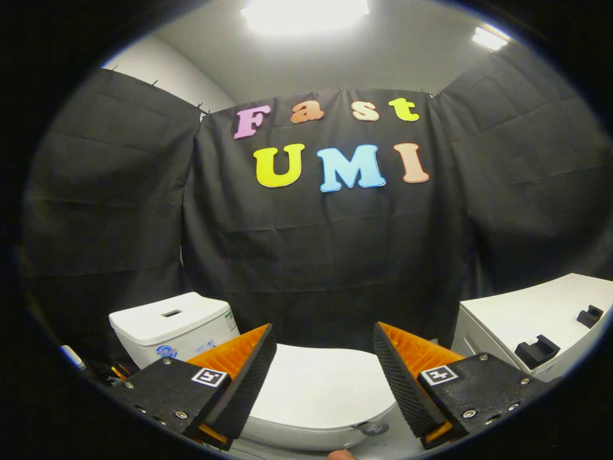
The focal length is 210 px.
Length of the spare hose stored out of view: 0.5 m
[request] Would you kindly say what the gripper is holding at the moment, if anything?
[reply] The gripper isn't holding anything; its jaws are open and empty.
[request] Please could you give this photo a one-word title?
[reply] Bathroom
[request] Of the two, point [162, 197] and the white tank located at [170, 322], which one is farther back? Return JSON.
[reply] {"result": "point [162, 197]"}
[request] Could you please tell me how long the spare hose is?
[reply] 0.5 m
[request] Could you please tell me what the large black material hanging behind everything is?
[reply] It is a black curtain or cloth backdrop.
[request] What depth would a depth sensor at the camera report for the toilet lid located at [323, 390]? Report lengths in cm. Roughly is fine. Return JSON.
[reply] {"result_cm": 30}
